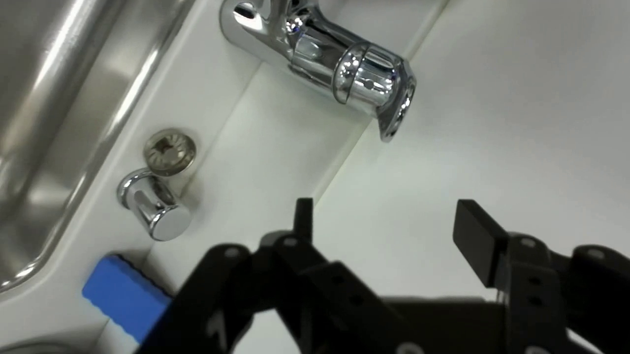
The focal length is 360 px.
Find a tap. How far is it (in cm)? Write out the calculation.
Position in the image: (367, 73)
Opposite edges: (301, 80), (337, 24)
Span in pixels = sqrt((337 - 301)^2 + (80 - 24)^2) = 67 px
Actual span: about 5.1 cm
Distance = focal length * actual span / span in pixels = 360 * 5.1 / 67 = 27.4 cm
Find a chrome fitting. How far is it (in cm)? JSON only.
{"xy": [155, 207], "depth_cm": 35.3}
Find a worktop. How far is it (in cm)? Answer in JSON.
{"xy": [209, 86], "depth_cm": 38.0}
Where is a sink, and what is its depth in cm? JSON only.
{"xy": [74, 123], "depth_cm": 38.6}
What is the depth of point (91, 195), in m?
0.358
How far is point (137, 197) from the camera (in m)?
0.362
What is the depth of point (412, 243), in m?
0.320
